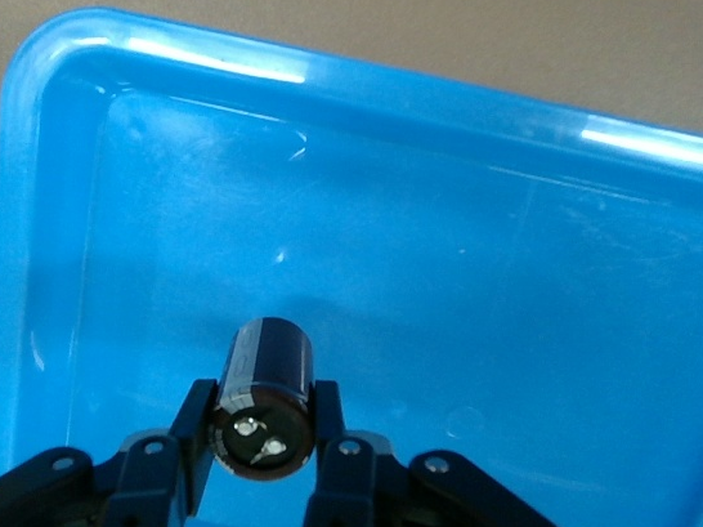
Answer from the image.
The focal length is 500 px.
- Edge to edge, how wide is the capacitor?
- 0.026 metres
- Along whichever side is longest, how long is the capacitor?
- 0.051 metres
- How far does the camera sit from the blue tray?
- 0.169 metres
